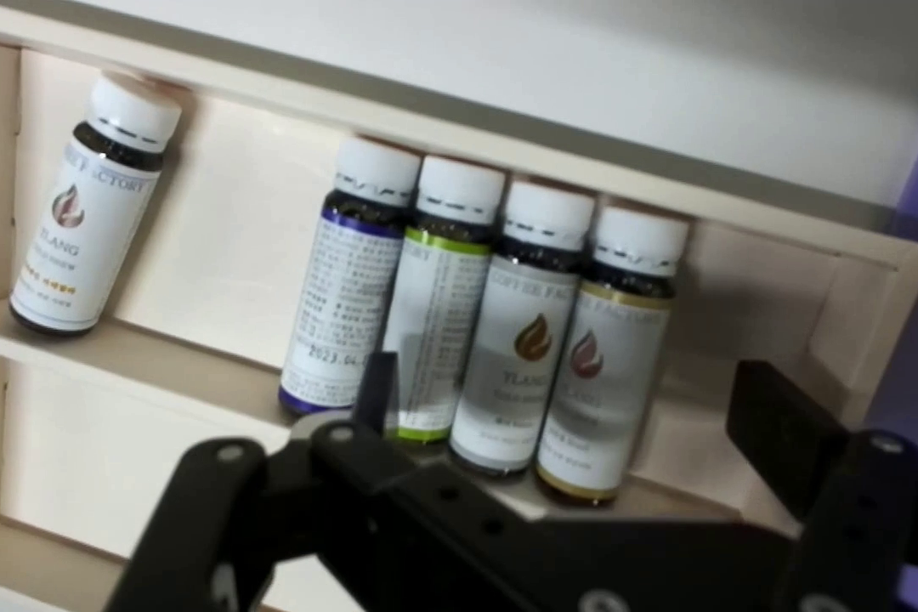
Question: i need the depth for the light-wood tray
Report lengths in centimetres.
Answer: 16.5cm

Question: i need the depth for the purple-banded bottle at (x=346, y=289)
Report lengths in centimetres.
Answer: 17.0cm

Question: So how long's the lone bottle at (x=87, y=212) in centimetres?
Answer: 8.0cm

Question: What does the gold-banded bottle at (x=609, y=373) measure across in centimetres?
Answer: 2.5cm

